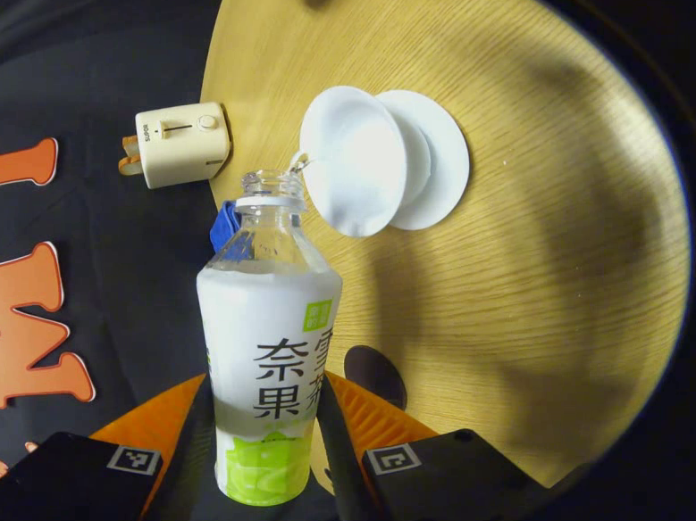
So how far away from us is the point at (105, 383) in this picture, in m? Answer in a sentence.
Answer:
The distance between the lens and the point at (105, 383) is 0.348 m.
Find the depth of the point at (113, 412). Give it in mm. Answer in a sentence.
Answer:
From the lens, the point at (113, 412) is about 334 mm away.
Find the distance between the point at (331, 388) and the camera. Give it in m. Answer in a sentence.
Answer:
The depth of the point at (331, 388) is 0.124 m.
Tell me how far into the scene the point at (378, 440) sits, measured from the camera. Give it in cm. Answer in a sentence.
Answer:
Seen from the camera, the point at (378, 440) lies at a depth of 8.6 cm.
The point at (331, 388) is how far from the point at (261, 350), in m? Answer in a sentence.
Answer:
Measured in 3D, the distance from the point at (261, 350) to the point at (331, 388) is 0.049 m.
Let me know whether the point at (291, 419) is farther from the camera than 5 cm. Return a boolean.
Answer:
true
